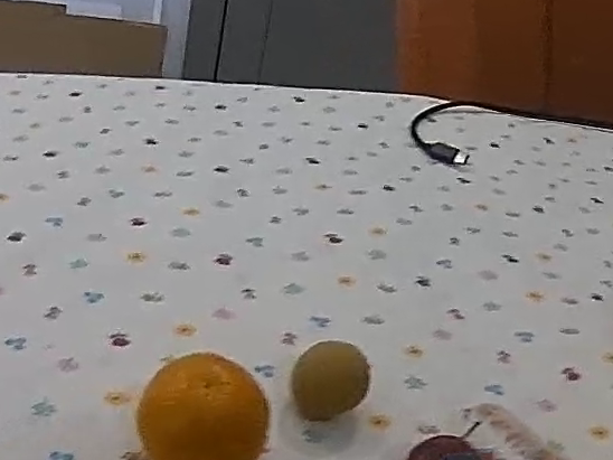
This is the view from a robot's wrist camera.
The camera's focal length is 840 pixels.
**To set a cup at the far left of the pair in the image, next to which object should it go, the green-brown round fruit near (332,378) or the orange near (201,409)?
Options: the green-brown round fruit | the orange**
the orange

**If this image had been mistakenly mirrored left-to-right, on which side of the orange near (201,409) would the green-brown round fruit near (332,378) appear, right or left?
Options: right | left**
left

